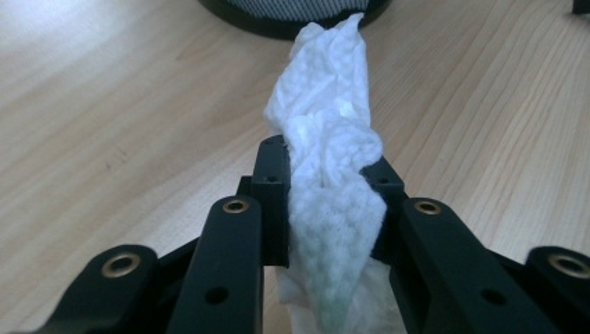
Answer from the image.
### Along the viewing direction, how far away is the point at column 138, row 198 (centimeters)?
It's roughly 16.8 centimeters from the lens.

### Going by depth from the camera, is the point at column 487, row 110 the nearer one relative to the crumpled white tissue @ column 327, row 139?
no

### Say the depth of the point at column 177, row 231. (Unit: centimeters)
Around 16.4 centimeters.

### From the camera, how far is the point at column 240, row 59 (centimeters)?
The depth is 21.3 centimeters.

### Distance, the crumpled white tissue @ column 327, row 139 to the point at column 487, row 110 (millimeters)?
182 millimeters

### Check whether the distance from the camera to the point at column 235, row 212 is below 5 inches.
yes

